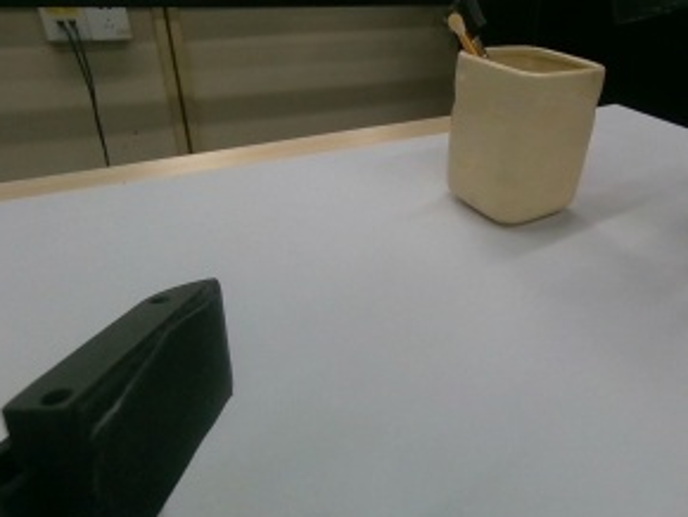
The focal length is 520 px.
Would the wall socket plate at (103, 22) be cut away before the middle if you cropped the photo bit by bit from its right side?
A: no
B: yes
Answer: A
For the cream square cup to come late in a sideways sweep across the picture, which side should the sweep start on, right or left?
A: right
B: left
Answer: B
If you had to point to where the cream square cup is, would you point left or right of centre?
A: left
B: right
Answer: B
